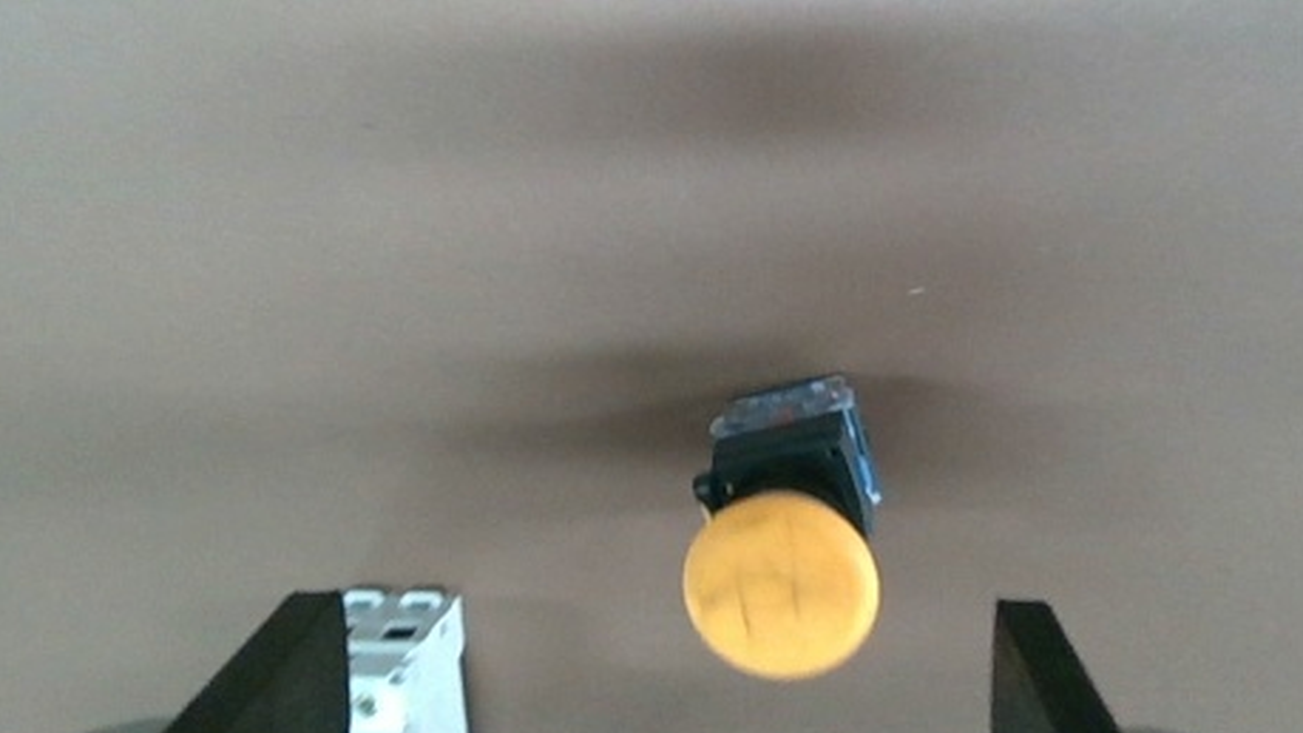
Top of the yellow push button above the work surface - 0.08 m.
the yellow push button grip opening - 0.04 m.
